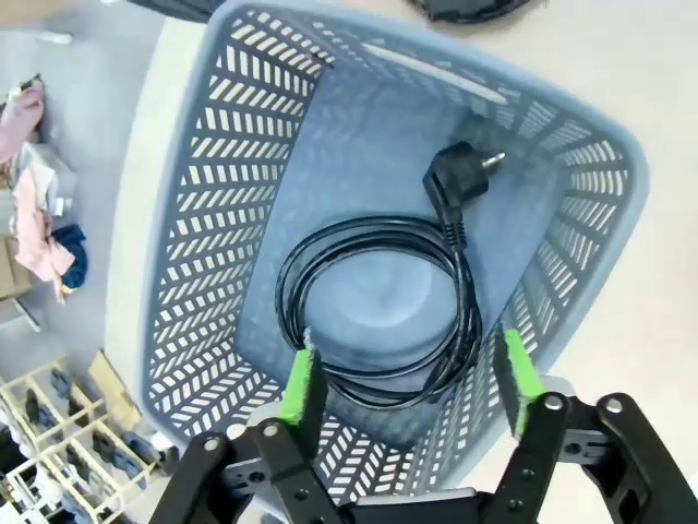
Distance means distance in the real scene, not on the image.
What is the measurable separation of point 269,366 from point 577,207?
298mm

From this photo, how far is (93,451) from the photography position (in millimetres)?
2196

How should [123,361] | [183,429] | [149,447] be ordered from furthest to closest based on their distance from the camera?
[149,447], [123,361], [183,429]

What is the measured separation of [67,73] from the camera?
1.716 m

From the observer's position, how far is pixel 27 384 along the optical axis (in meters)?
2.021

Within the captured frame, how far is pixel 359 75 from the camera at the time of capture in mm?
272

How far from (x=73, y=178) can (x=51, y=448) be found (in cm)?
165.9

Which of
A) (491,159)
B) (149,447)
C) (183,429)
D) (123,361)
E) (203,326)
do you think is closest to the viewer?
(491,159)

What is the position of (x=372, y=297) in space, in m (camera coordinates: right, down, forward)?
(0.017, 0.023, 0.314)

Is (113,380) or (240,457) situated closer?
(240,457)

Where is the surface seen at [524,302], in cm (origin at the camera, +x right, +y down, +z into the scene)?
(10.7, 2.1, 22.9)

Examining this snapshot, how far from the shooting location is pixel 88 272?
2004 millimetres

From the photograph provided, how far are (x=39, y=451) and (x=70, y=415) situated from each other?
523 millimetres

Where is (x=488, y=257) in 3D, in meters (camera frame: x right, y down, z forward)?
(0.099, -0.008, 0.274)

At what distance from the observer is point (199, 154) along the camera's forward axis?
218 mm

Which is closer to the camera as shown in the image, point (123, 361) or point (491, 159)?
point (491, 159)

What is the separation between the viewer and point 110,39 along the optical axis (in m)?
1.532

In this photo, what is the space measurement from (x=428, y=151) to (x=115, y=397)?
2.713 meters

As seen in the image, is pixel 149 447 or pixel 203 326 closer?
pixel 203 326

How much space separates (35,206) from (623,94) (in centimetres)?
236.8

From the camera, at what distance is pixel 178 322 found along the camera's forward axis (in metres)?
0.283

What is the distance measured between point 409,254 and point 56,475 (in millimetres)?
2543

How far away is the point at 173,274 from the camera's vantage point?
25.2 cm
